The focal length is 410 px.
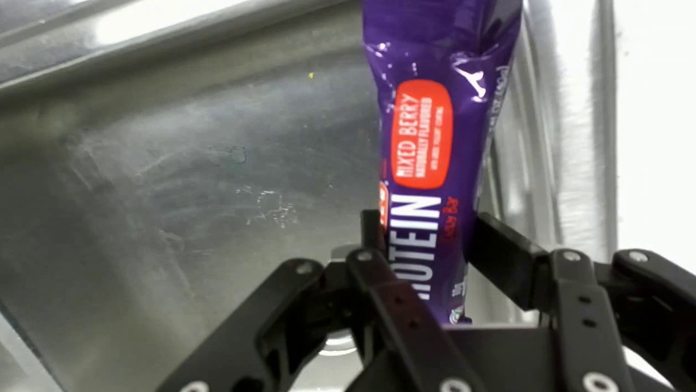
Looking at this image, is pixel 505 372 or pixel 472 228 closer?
pixel 505 372

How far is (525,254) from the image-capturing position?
0.430ft

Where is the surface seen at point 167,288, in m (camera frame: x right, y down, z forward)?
(-0.191, 0.098, 0.435)

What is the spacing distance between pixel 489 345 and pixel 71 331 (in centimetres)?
38.1

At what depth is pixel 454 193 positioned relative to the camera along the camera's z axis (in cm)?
13.7

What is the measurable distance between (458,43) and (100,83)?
0.313 meters

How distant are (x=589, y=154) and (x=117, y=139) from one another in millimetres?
367

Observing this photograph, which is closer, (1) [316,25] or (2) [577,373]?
(2) [577,373]

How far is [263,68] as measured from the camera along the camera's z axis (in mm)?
316

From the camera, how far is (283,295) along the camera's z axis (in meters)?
0.107

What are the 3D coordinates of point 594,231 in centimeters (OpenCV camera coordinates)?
(12.0, 1.7, 19.5)

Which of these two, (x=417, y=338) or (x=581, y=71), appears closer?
(x=417, y=338)

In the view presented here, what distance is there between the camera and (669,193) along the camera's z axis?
185 millimetres

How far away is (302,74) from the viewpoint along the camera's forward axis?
1.028 feet

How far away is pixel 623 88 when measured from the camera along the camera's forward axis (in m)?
0.168

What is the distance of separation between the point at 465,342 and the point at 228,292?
0.381 meters

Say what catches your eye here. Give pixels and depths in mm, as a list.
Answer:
- red label (420, 133): 128 mm

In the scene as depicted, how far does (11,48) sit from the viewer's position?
0.204 meters
